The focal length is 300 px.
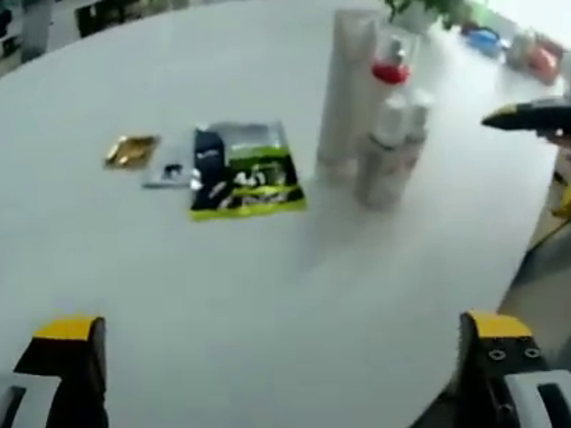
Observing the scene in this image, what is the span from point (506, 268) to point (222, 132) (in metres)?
0.39

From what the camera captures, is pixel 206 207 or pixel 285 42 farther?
pixel 285 42

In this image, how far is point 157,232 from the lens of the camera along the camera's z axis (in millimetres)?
274

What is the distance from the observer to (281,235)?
11.13 inches

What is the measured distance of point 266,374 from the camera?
202 mm

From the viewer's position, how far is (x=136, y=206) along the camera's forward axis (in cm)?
29.2

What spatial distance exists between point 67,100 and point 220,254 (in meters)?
0.47

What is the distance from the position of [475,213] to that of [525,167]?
0.21 meters

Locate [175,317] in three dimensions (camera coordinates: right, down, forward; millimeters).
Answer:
(-90, 88, 224)

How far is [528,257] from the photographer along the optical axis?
0.28m

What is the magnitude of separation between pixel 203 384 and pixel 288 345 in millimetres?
74

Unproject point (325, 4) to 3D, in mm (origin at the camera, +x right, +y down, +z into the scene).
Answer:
(167, -826, 957)

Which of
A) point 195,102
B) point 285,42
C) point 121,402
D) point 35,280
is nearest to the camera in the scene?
point 121,402

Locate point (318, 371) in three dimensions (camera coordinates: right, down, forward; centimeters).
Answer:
(2.6, 12.3, 20.5)

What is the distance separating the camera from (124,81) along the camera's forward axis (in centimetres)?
47.2

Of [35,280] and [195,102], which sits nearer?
[35,280]

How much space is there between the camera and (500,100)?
0.55 meters

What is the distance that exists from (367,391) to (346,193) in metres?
0.20

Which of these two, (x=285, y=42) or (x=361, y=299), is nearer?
(x=361, y=299)

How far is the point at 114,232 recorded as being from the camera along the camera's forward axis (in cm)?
26.8

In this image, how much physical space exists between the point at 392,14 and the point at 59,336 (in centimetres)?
107.3

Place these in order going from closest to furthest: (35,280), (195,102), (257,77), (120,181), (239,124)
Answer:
(35,280) < (120,181) < (239,124) < (195,102) < (257,77)

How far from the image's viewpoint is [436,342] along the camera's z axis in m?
0.22
